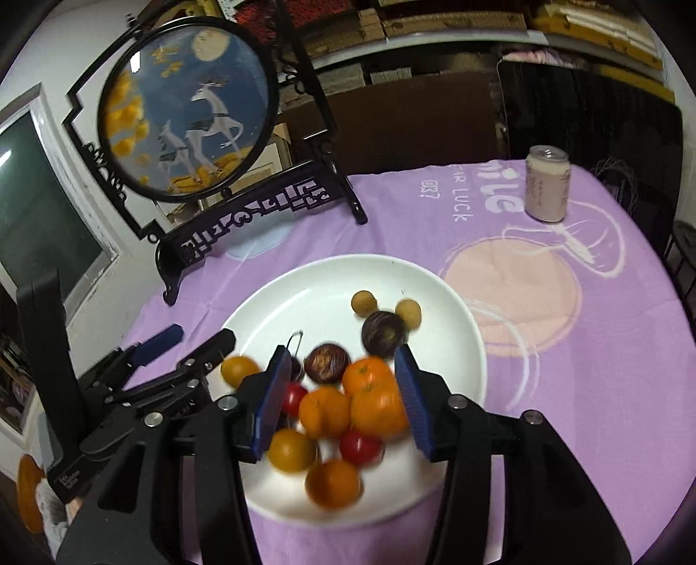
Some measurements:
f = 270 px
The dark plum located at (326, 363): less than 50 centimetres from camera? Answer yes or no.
yes
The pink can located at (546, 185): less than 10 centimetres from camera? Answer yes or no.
no
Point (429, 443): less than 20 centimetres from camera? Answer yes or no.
yes
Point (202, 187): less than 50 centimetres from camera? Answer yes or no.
yes
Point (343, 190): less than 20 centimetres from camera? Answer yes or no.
no
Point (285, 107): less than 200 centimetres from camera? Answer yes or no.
yes
